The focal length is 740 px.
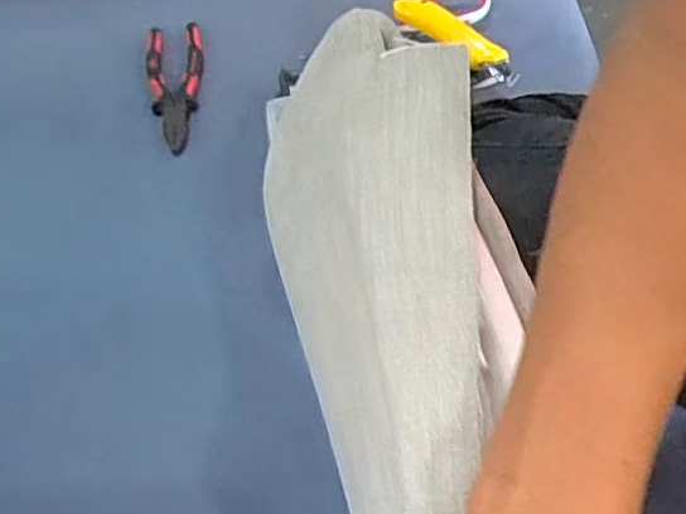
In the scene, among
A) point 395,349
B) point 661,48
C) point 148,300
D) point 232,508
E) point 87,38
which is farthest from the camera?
point 87,38

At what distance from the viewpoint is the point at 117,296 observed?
58.9cm

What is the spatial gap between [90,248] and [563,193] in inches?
17.85

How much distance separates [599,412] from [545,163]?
266 millimetres

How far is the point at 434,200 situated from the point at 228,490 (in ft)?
0.92

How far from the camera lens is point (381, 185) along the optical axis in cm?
33.7

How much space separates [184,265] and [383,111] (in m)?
0.30

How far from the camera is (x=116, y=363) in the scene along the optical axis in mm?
555

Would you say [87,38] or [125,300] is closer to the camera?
[125,300]

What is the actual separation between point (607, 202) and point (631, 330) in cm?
4.4

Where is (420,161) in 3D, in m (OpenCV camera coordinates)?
(0.035, -0.043, 0.333)

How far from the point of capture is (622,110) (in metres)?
0.26

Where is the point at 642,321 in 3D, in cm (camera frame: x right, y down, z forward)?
(10.0, 2.2, 24.8)

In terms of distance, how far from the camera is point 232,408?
21.07 inches

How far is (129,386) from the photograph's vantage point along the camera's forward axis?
544mm

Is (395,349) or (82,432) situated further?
(82,432)

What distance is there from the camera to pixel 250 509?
49.3 centimetres

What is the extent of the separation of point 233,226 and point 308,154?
8.79 inches

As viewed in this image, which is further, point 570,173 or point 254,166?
point 254,166

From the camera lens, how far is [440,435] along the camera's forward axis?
0.29 meters

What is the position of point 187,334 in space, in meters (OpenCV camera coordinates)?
(-0.119, 0.059, 0.568)

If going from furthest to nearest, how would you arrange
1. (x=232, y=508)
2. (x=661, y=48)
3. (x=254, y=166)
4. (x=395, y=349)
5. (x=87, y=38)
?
(x=87, y=38) > (x=254, y=166) > (x=232, y=508) > (x=395, y=349) > (x=661, y=48)

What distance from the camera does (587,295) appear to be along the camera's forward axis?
251 millimetres
